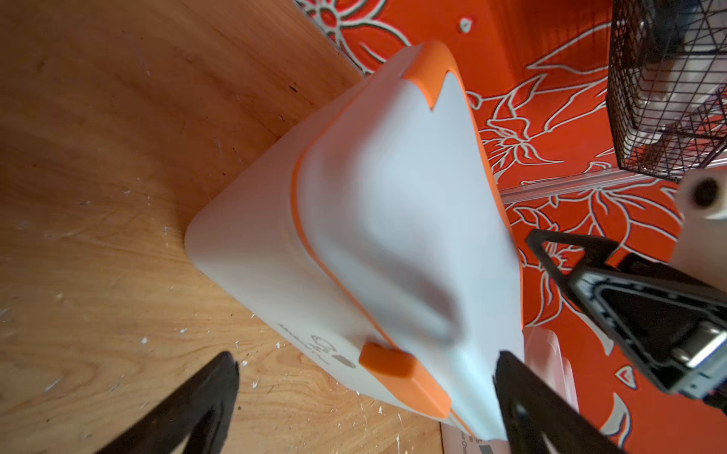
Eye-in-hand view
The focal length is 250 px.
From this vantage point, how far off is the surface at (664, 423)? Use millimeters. 515 millimeters
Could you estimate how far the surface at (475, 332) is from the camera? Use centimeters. 12 centimeters
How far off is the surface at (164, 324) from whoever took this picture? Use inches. 6 inches
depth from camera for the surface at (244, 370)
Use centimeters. 18 centimeters
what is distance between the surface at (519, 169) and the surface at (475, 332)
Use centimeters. 67 centimeters
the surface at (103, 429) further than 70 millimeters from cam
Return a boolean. true
